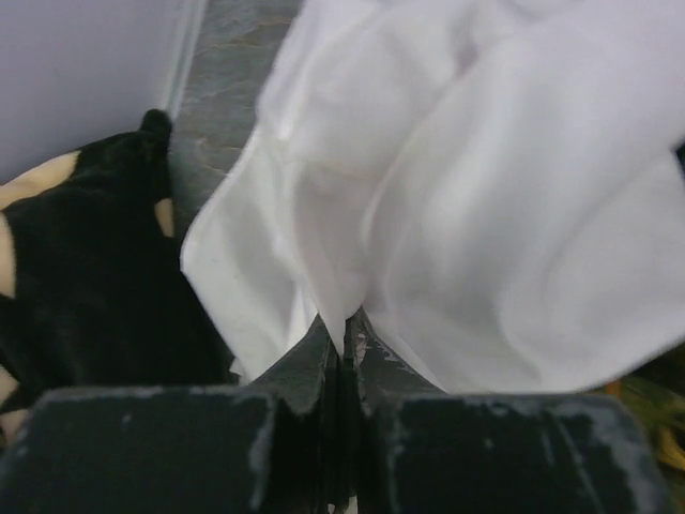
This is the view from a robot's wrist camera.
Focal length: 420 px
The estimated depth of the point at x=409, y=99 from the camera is 8 inches.
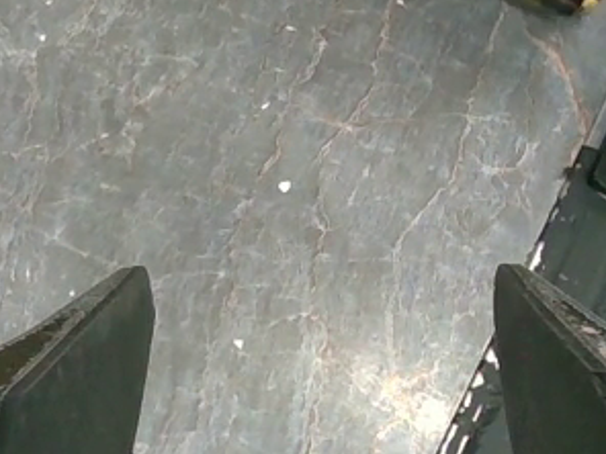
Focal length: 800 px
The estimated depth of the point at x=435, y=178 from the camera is 19 inches.
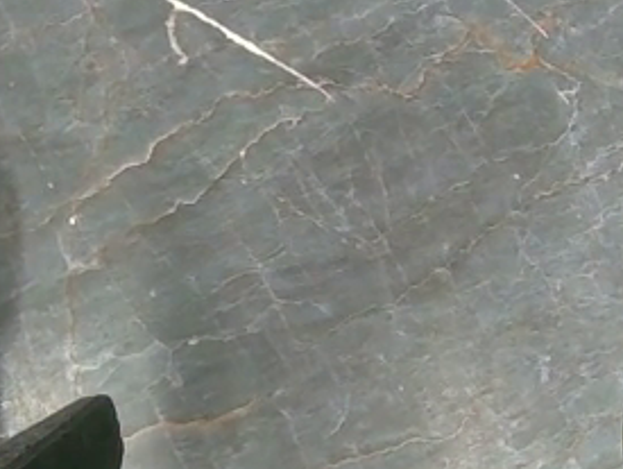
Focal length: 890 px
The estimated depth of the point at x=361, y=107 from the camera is 13 inches.
